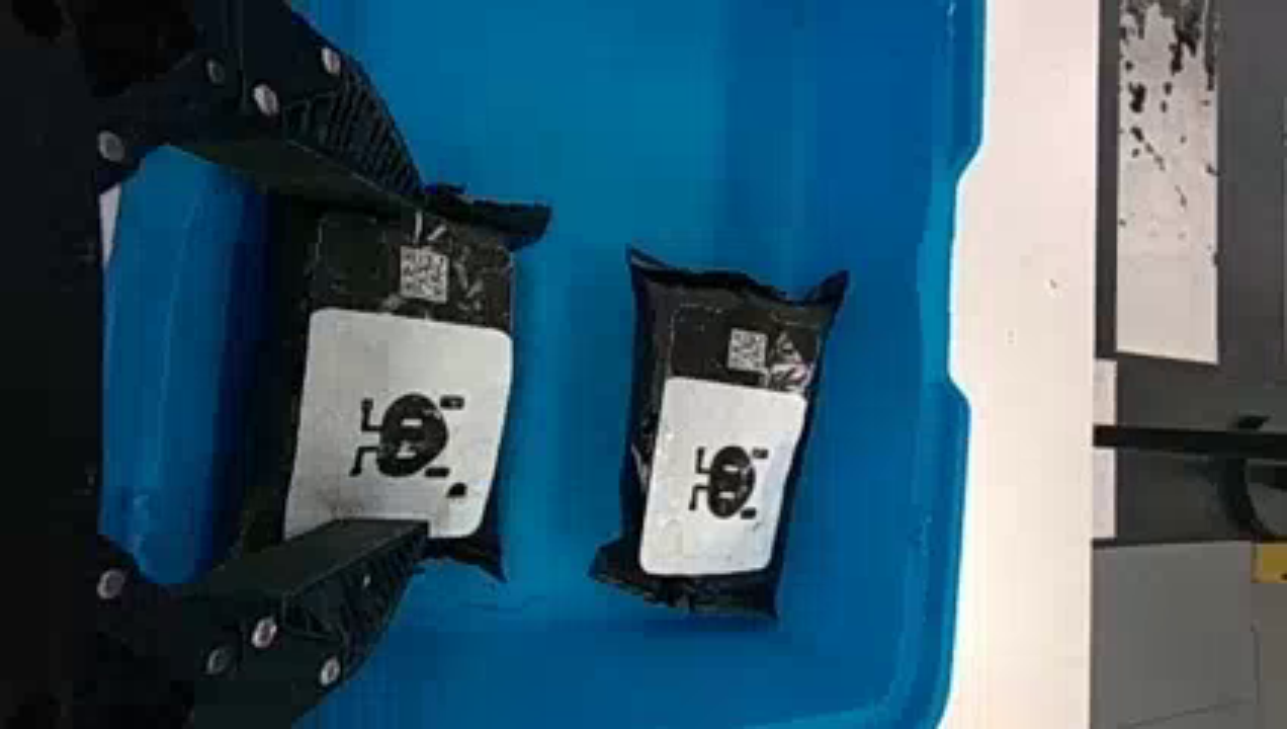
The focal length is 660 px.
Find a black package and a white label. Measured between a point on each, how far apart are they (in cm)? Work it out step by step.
Black package: pixel (730, 341), depth ≈ 22.7 cm
White label: pixel (730, 426), depth ≈ 22.7 cm
Difference in the image plane ≈ 2.9 cm
Depth difference = 22.7 − 22.7 = 0.0 cm
Distance = √(difference in the image plane² + depth difference²) = √(2.9² + 0.0²) = 2.9 cm
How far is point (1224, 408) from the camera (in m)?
1.716
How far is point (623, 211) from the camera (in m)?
0.252
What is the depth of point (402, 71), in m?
0.221
